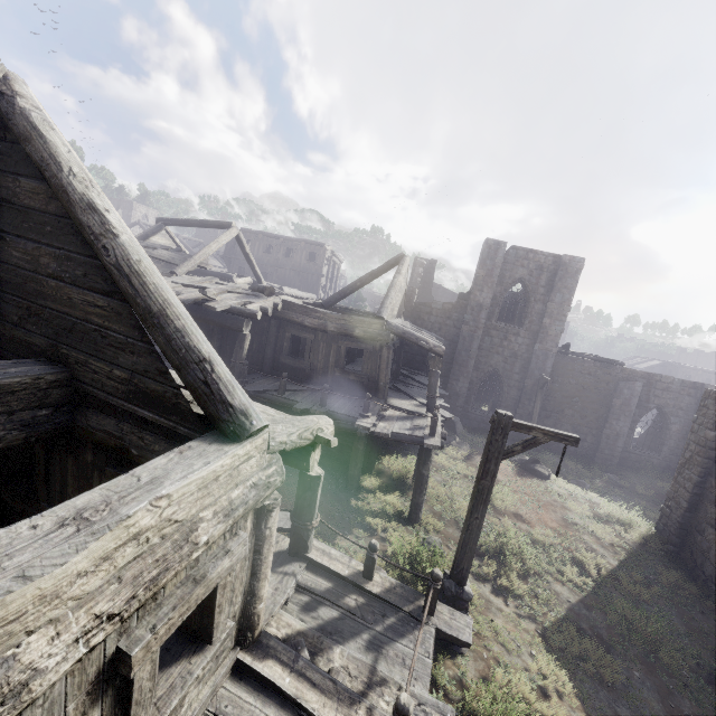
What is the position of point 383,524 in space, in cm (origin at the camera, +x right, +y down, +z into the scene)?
(73, 483, 1040)

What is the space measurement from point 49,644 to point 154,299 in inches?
109

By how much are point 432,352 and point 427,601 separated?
9.10m

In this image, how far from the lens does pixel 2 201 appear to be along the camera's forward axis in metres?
4.40

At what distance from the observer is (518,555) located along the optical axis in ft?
37.0

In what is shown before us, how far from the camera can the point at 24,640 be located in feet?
5.89

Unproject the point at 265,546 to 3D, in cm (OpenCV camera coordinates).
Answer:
(-108, 220, 418)

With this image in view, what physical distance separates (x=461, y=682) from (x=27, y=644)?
722cm

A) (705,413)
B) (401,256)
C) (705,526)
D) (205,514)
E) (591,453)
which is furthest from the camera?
(591,453)

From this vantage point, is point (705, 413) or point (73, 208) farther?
point (705, 413)

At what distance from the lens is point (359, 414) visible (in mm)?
11945

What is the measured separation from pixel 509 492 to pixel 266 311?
1204 cm

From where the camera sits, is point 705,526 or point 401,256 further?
point 401,256

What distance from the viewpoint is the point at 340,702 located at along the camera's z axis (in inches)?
169

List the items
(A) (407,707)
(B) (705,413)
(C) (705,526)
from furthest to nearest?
1. (B) (705,413)
2. (C) (705,526)
3. (A) (407,707)

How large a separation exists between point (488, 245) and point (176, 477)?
77.5 feet

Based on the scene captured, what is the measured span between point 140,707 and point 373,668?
3.39m

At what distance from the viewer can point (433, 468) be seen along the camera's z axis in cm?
1572

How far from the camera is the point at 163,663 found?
133 inches

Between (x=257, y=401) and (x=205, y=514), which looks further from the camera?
(x=257, y=401)

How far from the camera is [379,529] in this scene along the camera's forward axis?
1002 centimetres

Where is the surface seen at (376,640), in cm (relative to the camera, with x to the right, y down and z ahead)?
(28, 428, 542)

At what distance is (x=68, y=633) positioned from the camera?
195cm
